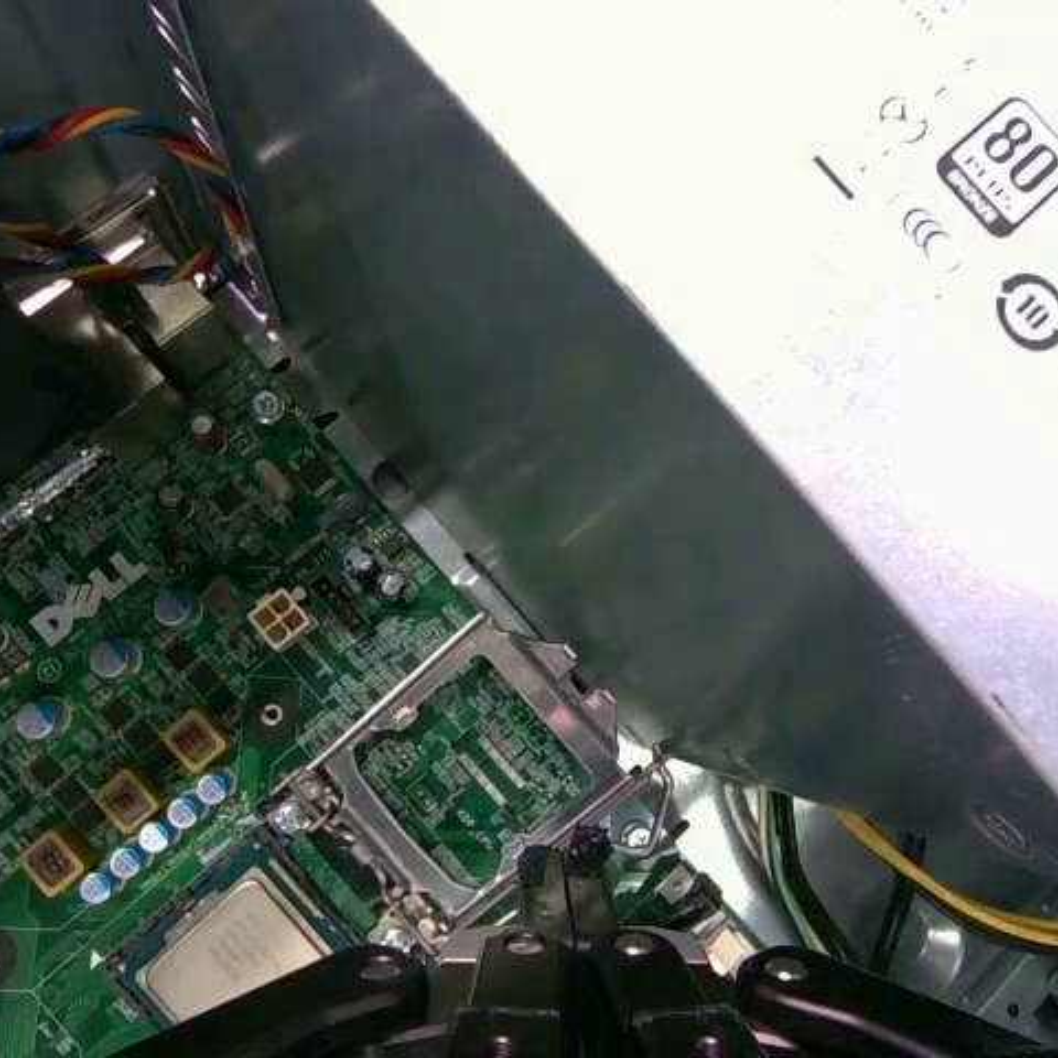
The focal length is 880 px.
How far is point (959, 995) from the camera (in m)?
0.217
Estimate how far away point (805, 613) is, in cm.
8.2
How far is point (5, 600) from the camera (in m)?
0.191
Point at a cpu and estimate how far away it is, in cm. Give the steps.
Position in the image: (234, 948)
Edges: (157, 1006), (296, 906)
Size in pixels = sqrt((296 - 157)^2 + (1006 - 906)^2) = 171 px
Actual size: about 3.4 cm
Distance from the camera = focal length * actual size / size in pixels = 880 * 3.4 / 171 = 17.5 cm
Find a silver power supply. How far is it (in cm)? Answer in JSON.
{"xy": [862, 375], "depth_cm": 6.9}
